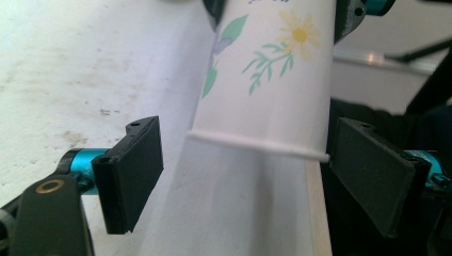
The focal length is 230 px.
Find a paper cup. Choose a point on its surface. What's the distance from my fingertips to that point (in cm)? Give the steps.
Where the fingertips would meet: pixel (245, 143), depth ≈ 11.4 cm
Paper cup: pixel (262, 110), depth ≈ 8.6 cm
Ahead = object depth − fingertip depth = 8.6 − 11.4 = -2.8 cm
Right of the fingertips ≈ 0.4 cm
Down from the fingertips ≈ -1.4 cm
Total distance = √(ahead² + right² + down²) = √((-2.8)² + 0.4² + (-1.4)²) = 3.2 cm
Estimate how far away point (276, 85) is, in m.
0.09
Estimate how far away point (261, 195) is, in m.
0.16
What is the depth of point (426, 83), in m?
0.39
